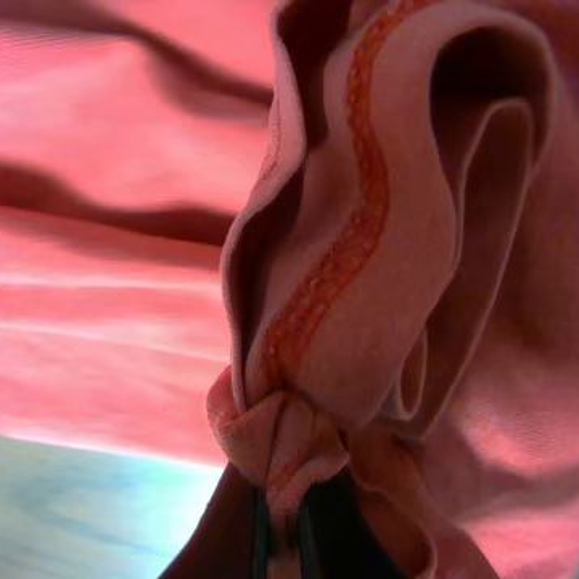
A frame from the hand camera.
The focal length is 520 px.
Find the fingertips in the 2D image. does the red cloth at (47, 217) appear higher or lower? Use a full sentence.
The red cloth at (47, 217) is higher in the 2D image.
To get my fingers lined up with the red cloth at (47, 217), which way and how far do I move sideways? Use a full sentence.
Seen from the wrist camera, the red cloth at (47, 217) is offset from the fingertips by 7 cm to the left.
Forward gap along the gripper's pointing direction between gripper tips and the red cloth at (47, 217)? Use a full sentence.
For the fingertips to be even with the red cloth at (47, 217), the arm must advance 7 cm.
